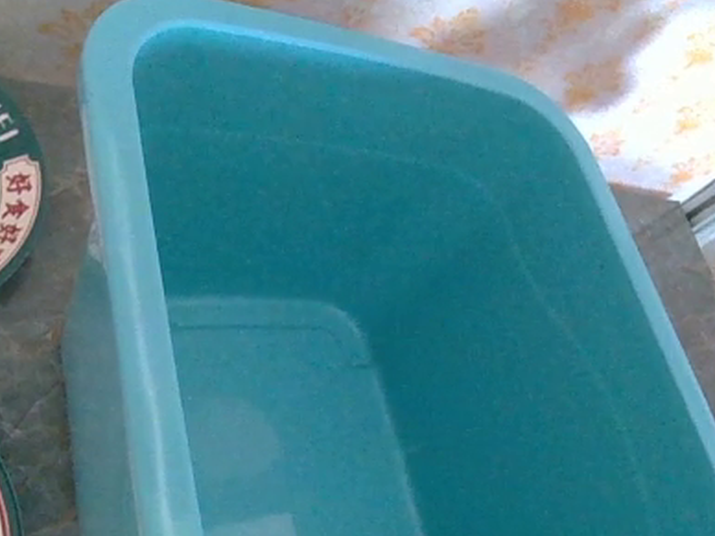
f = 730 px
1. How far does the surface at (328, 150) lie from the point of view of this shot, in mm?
331 mm
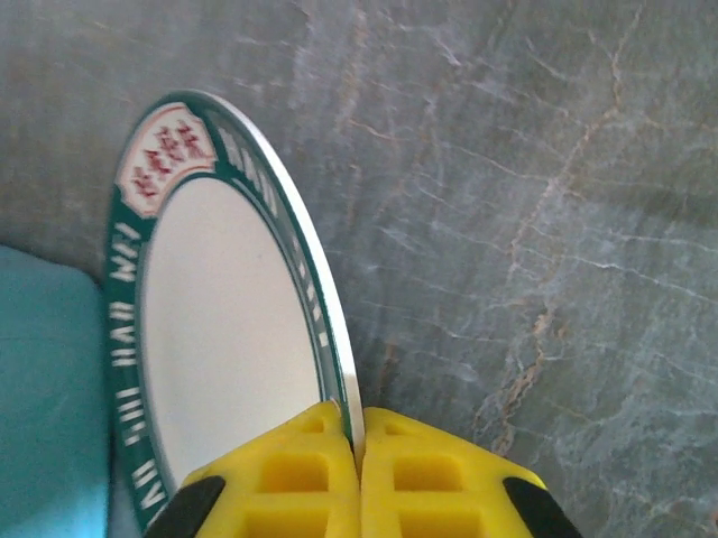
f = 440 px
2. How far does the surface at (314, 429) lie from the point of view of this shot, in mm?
80 mm
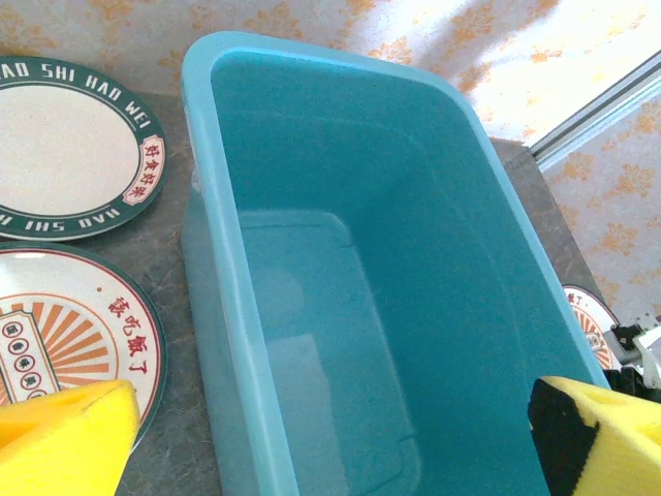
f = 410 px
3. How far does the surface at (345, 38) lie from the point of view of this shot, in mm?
427 mm
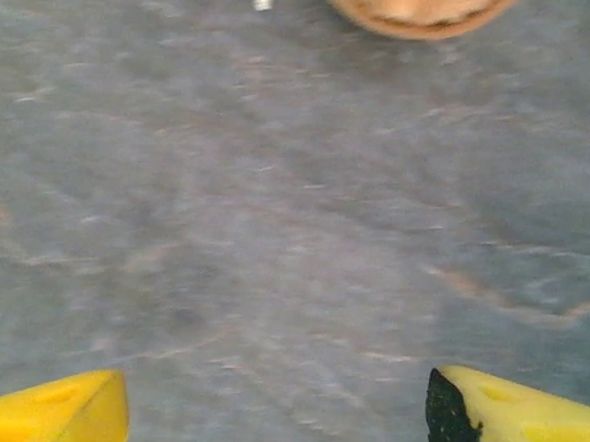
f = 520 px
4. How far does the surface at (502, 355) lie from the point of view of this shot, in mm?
292 mm
